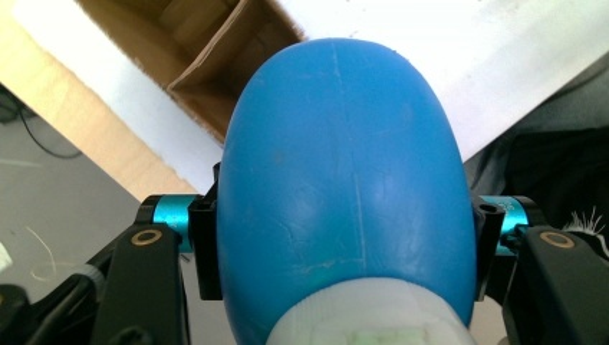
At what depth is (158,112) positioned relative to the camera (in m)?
0.388

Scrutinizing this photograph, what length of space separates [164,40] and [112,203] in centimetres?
95.3

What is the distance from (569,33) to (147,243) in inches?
19.27

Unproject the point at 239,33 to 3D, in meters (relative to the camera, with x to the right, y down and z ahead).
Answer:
(-0.056, -0.119, 0.266)

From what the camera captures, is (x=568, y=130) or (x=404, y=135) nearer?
(x=404, y=135)

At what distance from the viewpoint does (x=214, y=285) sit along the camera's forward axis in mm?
87

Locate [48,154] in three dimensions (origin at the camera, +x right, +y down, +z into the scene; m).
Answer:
(-0.856, -0.061, 1.031)

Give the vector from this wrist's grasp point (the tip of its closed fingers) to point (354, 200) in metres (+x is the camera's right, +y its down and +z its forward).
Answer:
(0.001, -0.002, -0.047)

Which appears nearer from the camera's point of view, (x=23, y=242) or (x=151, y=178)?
(x=151, y=178)

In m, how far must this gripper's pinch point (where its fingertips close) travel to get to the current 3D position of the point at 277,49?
0.297

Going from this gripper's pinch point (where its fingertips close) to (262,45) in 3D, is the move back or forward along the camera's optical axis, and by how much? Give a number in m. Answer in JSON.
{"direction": "forward", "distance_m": 0.248}

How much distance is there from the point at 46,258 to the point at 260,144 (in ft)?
4.772

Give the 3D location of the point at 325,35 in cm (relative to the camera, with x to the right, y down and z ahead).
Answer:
(2.4, -16.0, 36.2)

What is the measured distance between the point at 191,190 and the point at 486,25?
1.369 feet

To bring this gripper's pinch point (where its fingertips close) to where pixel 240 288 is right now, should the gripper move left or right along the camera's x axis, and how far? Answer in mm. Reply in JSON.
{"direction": "left", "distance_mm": 24}

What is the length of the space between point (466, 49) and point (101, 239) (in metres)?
1.253

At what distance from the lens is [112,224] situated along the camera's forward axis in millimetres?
1101

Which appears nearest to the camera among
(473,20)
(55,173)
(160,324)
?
(160,324)

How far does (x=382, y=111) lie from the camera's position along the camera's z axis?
7.4cm

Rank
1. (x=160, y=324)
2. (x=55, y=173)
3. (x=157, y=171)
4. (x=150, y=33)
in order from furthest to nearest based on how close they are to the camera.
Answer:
(x=55, y=173) > (x=157, y=171) > (x=150, y=33) > (x=160, y=324)

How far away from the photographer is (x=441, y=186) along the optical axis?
0.232ft

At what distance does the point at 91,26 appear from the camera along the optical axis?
35.9 centimetres

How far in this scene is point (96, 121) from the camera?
15.49 inches

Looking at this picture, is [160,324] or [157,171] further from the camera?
[157,171]

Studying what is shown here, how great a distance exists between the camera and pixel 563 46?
369 millimetres

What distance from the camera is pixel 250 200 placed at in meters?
0.071

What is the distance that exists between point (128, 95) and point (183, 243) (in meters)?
0.369
